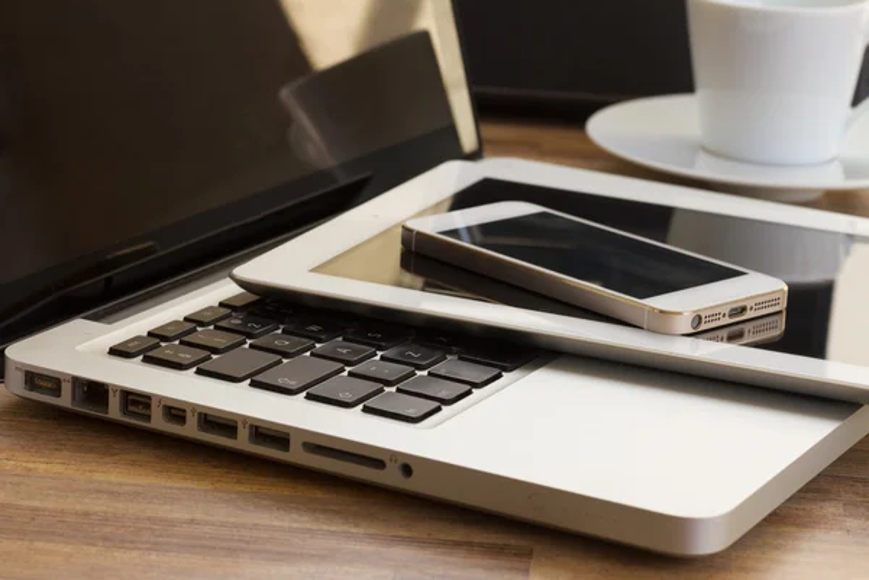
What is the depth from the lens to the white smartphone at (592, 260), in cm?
77.7
